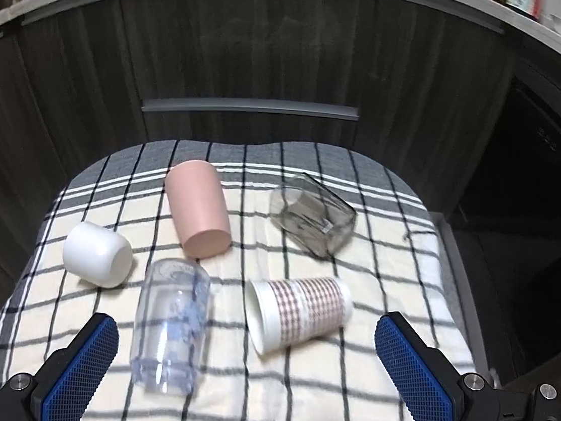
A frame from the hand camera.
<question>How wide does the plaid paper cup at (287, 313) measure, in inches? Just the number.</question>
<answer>2.2</answer>
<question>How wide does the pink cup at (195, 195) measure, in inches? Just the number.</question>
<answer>2.5</answer>
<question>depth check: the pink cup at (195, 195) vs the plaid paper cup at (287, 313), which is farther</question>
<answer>pink cup</answer>
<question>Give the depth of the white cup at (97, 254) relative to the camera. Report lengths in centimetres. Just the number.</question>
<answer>30.3</answer>
